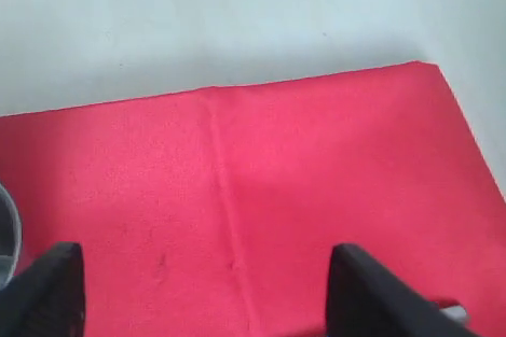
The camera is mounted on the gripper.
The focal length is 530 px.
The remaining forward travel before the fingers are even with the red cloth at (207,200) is 0.16 m.
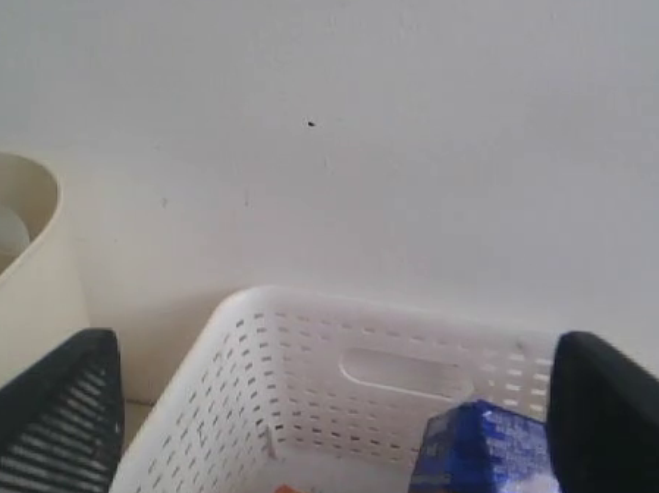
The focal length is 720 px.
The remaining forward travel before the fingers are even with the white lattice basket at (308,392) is 0.15 m.
